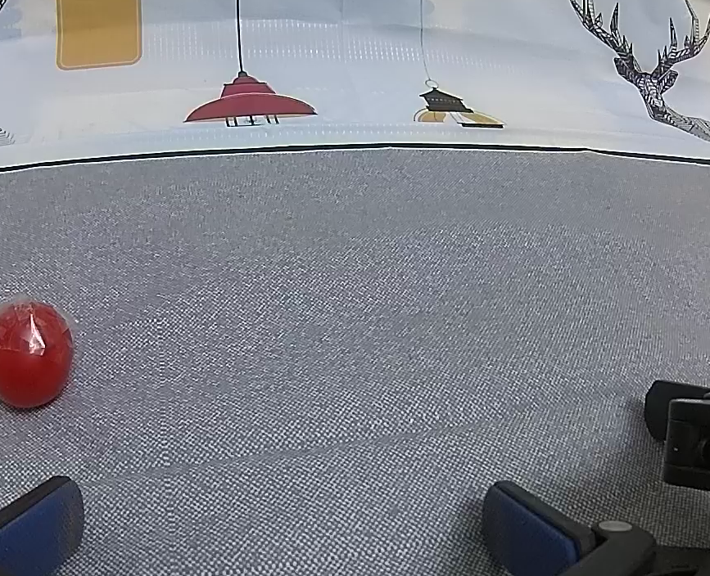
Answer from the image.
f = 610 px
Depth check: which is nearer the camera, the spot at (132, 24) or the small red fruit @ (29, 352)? small red fruit @ (29, 352)
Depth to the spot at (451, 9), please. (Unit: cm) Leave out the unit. 43.1
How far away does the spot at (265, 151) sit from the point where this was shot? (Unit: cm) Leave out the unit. 32.7
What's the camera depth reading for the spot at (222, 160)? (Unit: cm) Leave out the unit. 31.2
